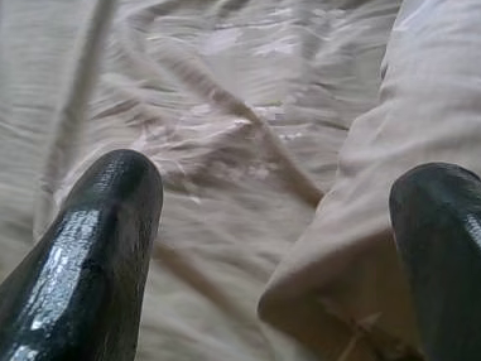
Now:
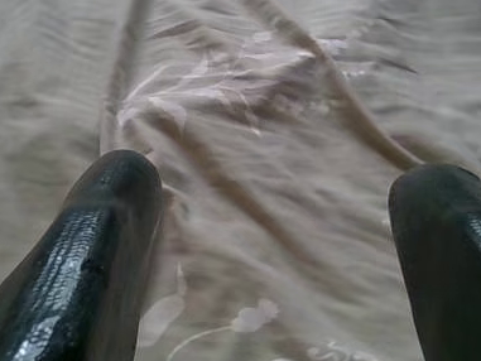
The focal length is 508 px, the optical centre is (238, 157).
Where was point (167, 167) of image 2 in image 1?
hidden
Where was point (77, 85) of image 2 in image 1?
[15, 168]
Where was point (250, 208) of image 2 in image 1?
[190, 277]
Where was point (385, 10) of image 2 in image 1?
[319, 76]
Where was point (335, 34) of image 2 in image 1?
[271, 101]
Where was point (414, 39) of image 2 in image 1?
[349, 101]
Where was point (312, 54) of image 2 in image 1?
[248, 121]
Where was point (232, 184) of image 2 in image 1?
[171, 254]
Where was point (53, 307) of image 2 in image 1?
on the gripper
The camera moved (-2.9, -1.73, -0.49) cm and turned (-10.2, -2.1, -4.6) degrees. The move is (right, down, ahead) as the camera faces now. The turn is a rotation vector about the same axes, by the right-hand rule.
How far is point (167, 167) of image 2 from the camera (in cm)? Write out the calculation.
Match in image 1: hidden, so can't triangulate
Depth by eye ≈ 33.8 cm
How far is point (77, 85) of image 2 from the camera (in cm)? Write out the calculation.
Match in image 1: (15, 168)
Lens distortion: small
Without the rotation = (15, 168) rotated by (10.2, 2.1, 4.6) degrees = (37, 60)
Disparity in x = 37 - 77 = -40 px
Pixels from centre = 37 - 238 = -201 px
Depth = (focal length * move right - pixels from centre * move ahead) / disparity = (508 * (-2.9) - (-201) * (-0.49)) / (-40) = (-1473.2 - 98.49) / (-40) = -1571.69 / (-40) = 39.3 cm
